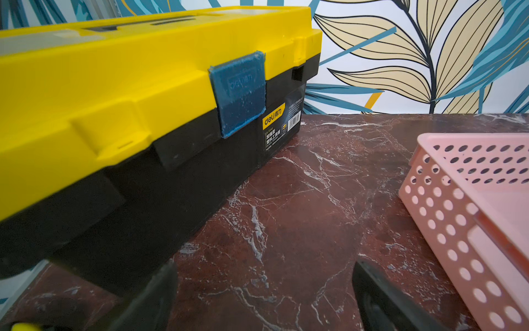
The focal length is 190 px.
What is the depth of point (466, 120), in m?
0.379
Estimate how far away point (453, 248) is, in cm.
16.6
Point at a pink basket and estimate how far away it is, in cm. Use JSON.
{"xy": [463, 192], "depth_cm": 14.5}
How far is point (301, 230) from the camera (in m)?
0.217
